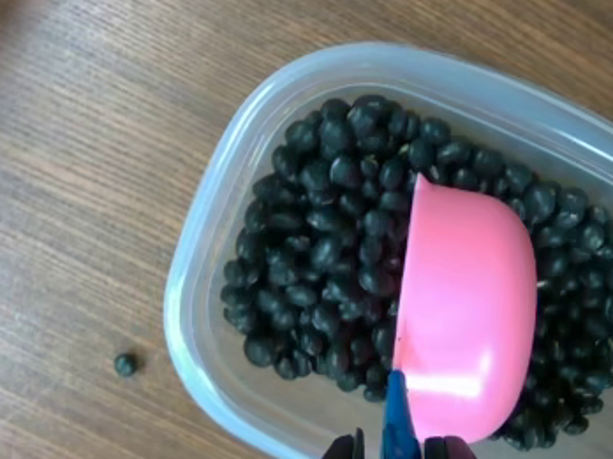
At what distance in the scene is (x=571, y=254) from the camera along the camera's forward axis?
0.18 metres

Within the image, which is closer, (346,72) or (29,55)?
(346,72)

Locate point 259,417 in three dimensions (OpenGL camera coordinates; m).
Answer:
(-0.012, -0.053, -0.161)

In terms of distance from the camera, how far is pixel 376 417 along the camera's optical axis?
0.23 m

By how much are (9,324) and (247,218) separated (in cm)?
13.4

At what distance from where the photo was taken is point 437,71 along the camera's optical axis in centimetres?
14.0

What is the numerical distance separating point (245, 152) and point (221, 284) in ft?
0.13

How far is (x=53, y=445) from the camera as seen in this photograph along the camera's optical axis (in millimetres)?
252

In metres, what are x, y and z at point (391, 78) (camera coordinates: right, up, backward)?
(0.022, 0.038, -0.142)

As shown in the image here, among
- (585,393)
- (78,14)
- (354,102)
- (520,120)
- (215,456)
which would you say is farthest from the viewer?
(215,456)

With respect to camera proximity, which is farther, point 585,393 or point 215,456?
point 215,456

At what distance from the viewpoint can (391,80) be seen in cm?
14.3

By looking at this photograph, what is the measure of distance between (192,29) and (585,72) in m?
0.15

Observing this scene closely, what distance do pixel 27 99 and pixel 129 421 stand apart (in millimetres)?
131

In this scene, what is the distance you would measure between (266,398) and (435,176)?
84mm

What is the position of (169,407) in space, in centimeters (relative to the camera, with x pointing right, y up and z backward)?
(-5.4, -7.3, -24.3)

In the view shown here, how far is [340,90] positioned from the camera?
6.22 inches

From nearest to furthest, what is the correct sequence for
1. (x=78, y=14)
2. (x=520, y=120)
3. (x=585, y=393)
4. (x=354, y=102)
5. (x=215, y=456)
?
(x=520, y=120) → (x=354, y=102) → (x=585, y=393) → (x=78, y=14) → (x=215, y=456)

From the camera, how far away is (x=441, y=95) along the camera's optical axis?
0.466 ft

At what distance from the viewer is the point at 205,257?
0.16 m

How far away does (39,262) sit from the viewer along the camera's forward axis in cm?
24.0

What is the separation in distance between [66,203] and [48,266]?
2.6cm
